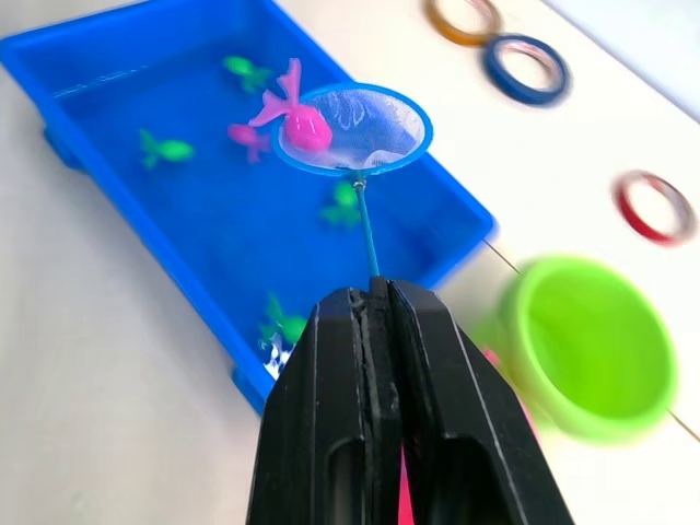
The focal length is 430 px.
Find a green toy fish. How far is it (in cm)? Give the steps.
Position in the image: (254, 77)
Opposite edges: (224, 65), (266, 84)
Span in pixels = sqrt((266 - 224)**2 + (84 - 65)**2) = 46 px
Real span ~ 3.9 cm
Depth = focal length * real span / span in pixels = 430 * 3.9 / 46 = 36.5 cm
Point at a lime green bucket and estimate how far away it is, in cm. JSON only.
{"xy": [582, 345], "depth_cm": 30.1}
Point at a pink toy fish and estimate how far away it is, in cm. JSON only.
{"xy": [307, 131], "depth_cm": 20.6}
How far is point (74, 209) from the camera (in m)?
0.296
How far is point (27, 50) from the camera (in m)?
0.275
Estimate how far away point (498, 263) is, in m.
0.348
